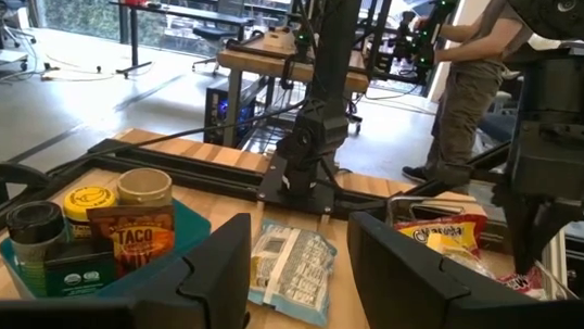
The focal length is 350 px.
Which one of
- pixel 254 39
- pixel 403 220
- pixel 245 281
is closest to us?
pixel 245 281

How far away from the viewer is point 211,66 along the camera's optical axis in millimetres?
4918

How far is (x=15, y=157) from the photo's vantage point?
2194 mm

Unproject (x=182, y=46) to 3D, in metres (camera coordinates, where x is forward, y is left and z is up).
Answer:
(4.776, 1.510, 1.632)

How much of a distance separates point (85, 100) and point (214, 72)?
1887 millimetres

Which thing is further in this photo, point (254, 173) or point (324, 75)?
point (254, 173)

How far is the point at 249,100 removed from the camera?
2841 millimetres

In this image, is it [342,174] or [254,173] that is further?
[342,174]

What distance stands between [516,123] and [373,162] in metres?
2.630

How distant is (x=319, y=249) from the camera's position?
1.472ft

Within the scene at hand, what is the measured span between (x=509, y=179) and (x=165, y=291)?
361 millimetres

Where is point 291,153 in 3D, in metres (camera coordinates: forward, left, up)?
(0.558, 0.002, 0.017)

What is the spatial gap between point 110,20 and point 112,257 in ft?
17.522

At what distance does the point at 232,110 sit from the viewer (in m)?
1.985

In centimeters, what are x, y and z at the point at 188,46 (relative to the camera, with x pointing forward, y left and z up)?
(476.9, 143.2, 162.8)

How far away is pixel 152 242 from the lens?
363mm

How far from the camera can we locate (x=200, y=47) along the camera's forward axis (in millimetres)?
4762

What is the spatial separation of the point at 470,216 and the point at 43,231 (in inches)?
19.84

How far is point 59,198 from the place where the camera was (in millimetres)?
508

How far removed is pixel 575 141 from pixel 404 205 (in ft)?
0.692

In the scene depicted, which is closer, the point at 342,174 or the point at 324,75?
the point at 324,75

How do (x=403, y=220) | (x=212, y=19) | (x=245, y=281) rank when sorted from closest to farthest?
(x=245, y=281) < (x=403, y=220) < (x=212, y=19)

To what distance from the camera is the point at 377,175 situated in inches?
107.79
